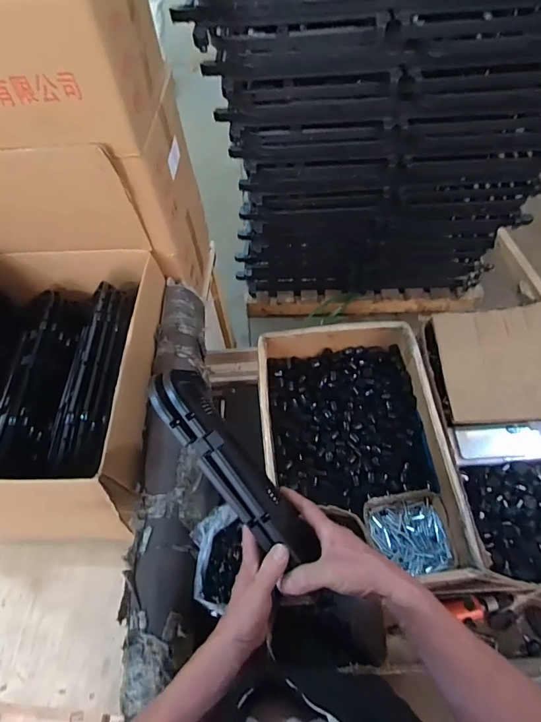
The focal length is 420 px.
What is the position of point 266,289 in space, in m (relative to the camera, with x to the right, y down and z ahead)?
(-0.022, -0.359, 2.113)

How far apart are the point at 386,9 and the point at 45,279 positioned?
109.5 cm

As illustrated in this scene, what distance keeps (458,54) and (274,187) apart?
0.639 meters

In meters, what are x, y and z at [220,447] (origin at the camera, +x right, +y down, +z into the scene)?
(-0.067, 0.115, 0.557)

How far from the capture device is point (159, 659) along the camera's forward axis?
25.23 inches

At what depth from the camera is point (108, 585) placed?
2.823 ft

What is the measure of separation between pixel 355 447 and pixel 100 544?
59.1cm

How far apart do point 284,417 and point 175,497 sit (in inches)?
12.55

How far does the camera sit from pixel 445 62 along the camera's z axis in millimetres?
1208

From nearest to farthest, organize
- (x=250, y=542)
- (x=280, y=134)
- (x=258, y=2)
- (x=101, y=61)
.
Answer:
(x=250, y=542) → (x=101, y=61) → (x=258, y=2) → (x=280, y=134)

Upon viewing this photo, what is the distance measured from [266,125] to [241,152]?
11.7 cm

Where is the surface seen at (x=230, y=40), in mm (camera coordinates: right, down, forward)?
(-107, -855, 1125)

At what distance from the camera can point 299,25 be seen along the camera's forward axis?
42.31 inches

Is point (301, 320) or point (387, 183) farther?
point (301, 320)

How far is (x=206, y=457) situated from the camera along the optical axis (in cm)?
54.5

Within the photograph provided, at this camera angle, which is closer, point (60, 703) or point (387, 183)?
point (60, 703)

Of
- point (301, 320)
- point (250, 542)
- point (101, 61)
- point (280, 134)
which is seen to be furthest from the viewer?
point (301, 320)

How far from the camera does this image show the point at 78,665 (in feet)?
2.647

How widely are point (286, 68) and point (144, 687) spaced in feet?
4.623

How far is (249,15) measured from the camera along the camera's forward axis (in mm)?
1070

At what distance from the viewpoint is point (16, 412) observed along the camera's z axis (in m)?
0.877

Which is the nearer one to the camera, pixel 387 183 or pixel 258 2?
pixel 258 2

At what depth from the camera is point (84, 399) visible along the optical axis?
84.9 cm
